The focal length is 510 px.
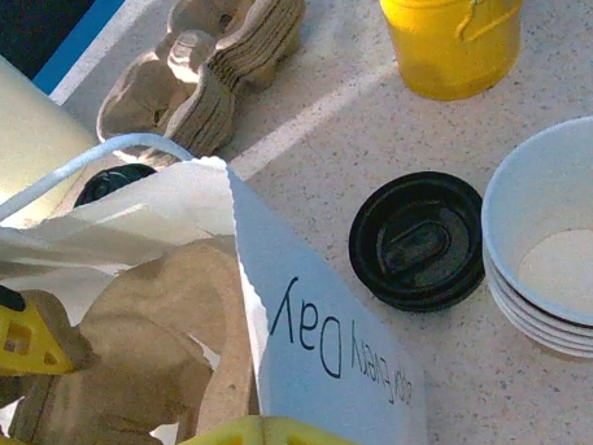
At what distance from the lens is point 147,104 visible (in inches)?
18.35

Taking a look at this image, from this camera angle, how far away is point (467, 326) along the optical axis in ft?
1.105

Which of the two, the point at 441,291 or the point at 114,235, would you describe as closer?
the point at 114,235

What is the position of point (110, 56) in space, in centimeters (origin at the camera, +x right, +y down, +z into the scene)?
(-22.8, -20.4, 62.0)

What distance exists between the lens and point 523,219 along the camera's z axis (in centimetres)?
25.8

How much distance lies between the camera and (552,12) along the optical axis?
41.3cm

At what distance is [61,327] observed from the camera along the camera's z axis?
7.43 inches

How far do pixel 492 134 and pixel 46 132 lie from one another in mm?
413

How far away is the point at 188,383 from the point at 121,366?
27mm

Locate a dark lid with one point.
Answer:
[110, 182]

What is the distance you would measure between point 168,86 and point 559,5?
12.86 inches

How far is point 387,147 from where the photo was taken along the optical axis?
1.368 feet

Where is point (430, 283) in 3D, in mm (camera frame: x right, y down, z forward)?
(85, 39, 329)

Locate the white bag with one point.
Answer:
(321,327)

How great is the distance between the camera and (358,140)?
430 millimetres

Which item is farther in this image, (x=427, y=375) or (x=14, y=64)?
(x=14, y=64)

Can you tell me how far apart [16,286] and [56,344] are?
0.138 ft

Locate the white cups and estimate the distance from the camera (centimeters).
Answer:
(587,243), 27.7 centimeters

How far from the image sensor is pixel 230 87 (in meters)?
0.446
